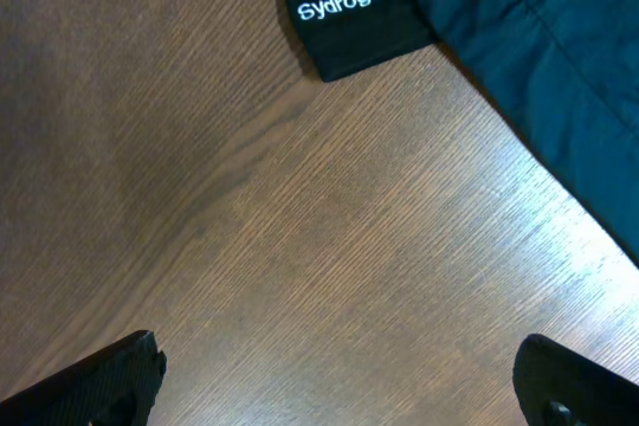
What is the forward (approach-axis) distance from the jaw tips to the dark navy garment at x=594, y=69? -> Something like 15.6 centimetres.
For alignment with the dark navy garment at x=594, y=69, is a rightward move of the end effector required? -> yep
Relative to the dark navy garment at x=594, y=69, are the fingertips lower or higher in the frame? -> In the frame, the fingertips appear lower than the dark navy garment at x=594, y=69.
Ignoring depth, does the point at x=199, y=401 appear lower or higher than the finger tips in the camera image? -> The point at x=199, y=401 is lower in the camera image.
